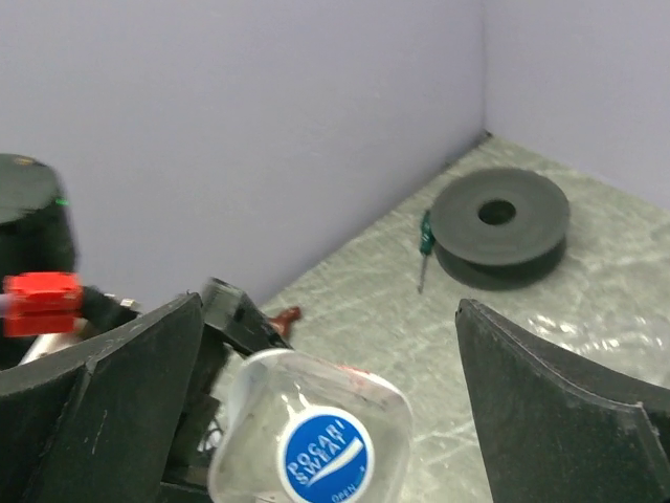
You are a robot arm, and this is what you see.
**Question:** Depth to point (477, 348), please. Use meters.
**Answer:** 0.122 m.

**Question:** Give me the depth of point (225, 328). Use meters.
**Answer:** 0.207 m.

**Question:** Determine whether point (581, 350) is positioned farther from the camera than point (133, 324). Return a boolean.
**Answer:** True

